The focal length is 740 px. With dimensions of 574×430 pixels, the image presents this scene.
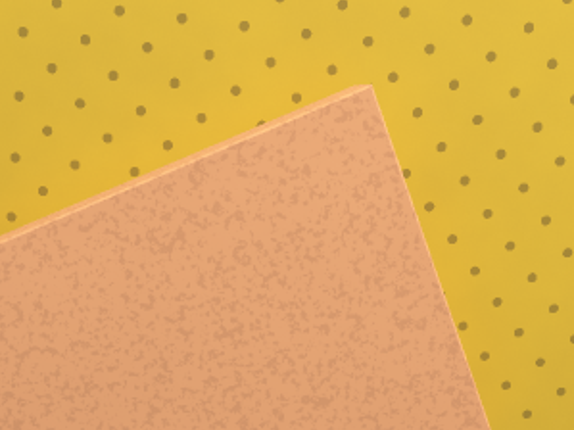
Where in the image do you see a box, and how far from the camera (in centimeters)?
(208,356), 25.9 centimeters

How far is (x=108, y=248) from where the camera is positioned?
24.8cm

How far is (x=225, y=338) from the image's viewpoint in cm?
25.9

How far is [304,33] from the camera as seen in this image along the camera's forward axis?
27.3cm

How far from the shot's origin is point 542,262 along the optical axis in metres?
0.30
